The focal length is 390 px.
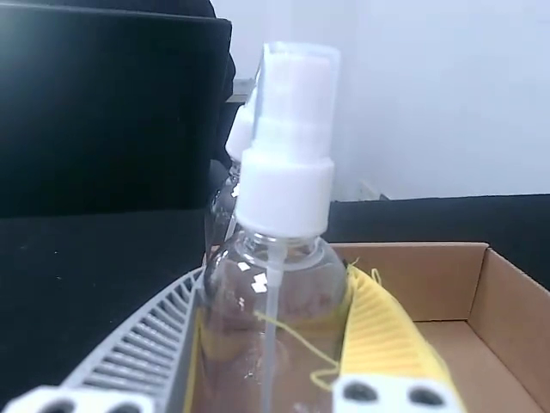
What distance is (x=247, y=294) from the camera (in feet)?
0.326

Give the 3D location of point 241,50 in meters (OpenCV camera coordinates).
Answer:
(-0.098, -0.634, 1.649)

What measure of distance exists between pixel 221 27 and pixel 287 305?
0.461 meters

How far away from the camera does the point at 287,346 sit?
9.8 cm

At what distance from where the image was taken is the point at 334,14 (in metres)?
1.435

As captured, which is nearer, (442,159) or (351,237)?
(351,237)

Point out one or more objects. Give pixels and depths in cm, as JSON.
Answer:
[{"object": "capped bottle", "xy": [275, 284], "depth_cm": 9.8}]

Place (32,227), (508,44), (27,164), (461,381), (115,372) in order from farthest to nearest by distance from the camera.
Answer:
(508,44), (27,164), (32,227), (461,381), (115,372)

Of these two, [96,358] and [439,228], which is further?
[439,228]

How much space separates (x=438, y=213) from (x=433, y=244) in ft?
0.688

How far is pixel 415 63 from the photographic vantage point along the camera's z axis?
3.572 feet

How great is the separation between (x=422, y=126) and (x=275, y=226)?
3.627ft

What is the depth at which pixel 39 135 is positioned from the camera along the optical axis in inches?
18.23

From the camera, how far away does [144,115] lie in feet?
1.637

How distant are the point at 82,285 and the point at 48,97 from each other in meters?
0.273

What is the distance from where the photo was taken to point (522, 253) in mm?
345

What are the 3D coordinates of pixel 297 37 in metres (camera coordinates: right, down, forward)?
(0.128, -0.644, 1.544)

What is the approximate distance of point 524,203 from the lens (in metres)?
0.437
